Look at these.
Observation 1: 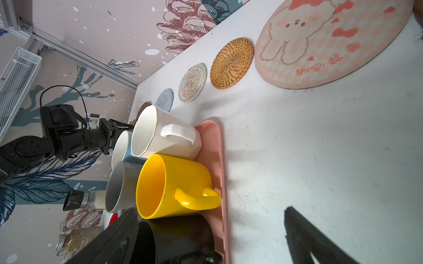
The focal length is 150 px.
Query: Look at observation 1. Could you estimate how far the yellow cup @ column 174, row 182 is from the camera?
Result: 0.191 metres
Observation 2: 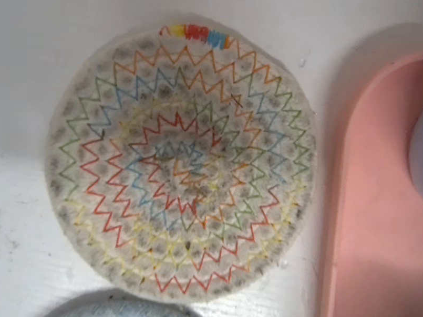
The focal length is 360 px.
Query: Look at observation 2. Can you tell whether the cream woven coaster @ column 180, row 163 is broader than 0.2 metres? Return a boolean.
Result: false
